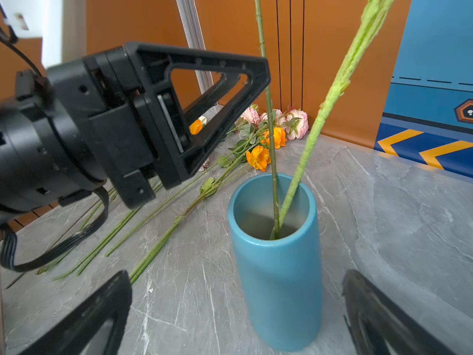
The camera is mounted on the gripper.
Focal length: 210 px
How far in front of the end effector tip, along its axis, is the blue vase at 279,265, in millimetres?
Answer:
45 millimetres
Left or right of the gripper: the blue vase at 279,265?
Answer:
right
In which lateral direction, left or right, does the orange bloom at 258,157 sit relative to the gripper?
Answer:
right
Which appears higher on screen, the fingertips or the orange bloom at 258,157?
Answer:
the orange bloom at 258,157
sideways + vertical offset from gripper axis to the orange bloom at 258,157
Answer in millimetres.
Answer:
right: 56 millimetres, then down: 144 millimetres
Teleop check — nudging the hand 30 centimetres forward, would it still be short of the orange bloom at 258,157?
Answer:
yes
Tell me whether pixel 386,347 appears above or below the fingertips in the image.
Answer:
below
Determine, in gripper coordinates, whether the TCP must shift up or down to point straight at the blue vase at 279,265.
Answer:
down
